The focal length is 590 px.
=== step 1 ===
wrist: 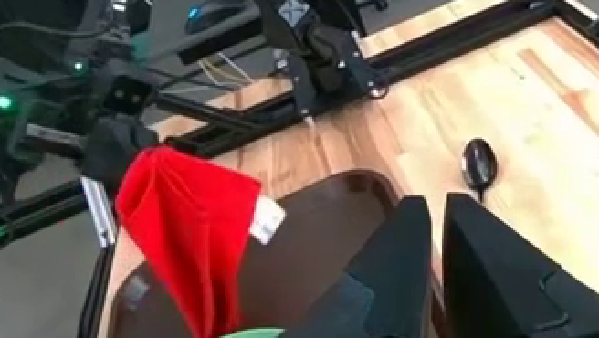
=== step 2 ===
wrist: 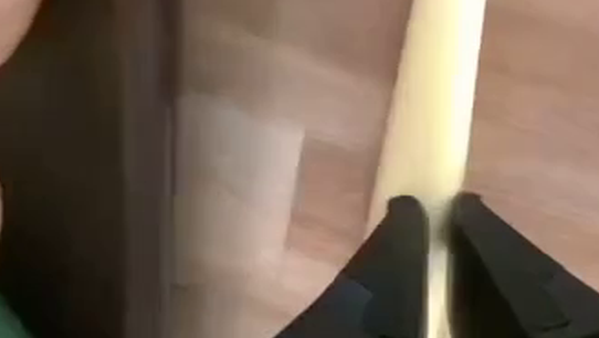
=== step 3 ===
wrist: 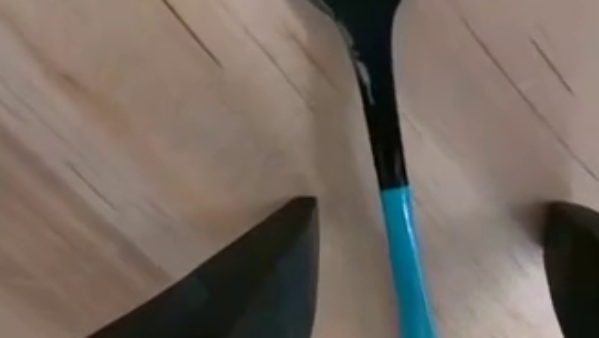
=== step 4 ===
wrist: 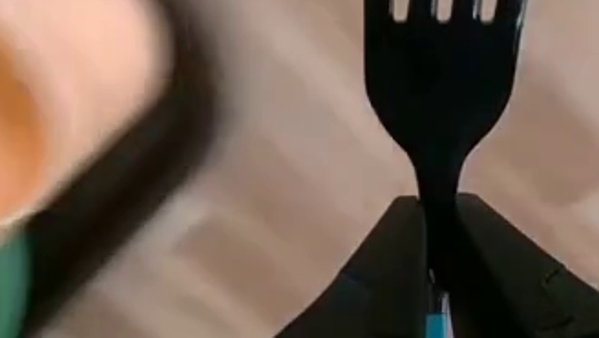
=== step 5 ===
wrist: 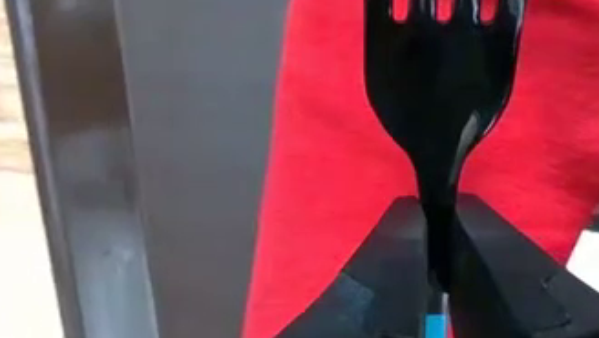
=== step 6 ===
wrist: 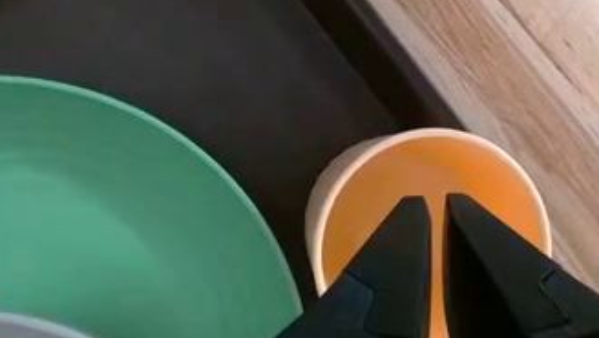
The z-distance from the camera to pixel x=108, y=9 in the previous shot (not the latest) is 18.7 centimeters.
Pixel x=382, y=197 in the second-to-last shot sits 14.5 centimeters from the camera.
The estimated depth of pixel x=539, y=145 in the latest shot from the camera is 30.1 centimeters.
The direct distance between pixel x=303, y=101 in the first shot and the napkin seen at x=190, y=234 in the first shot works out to 45.5 centimeters.
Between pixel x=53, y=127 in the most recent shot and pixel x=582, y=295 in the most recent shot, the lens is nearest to pixel x=582, y=295 in the most recent shot.
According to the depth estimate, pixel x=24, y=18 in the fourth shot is 17.7 centimeters from the camera.
